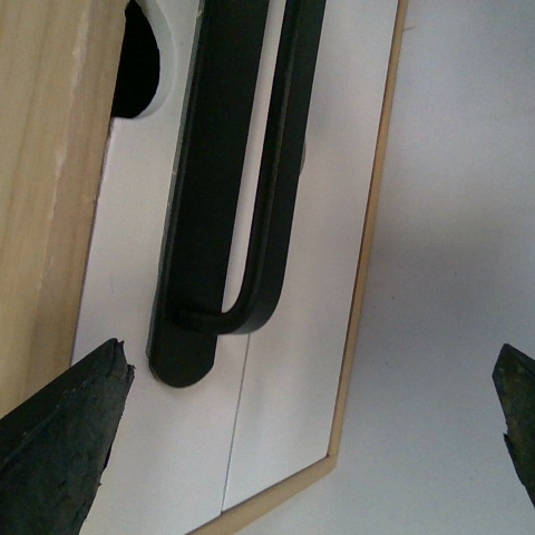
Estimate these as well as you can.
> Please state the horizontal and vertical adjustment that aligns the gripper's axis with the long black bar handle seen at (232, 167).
0.8 inches to the left; 0.9 inches up.
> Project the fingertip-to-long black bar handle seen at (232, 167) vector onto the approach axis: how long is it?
Approximately 2.8 inches.
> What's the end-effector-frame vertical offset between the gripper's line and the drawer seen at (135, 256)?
0.2 inches up.
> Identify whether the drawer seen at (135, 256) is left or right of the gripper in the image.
Left.
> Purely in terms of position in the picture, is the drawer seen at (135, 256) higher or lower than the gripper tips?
Higher.
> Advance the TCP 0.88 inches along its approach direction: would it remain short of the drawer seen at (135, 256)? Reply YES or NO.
YES.
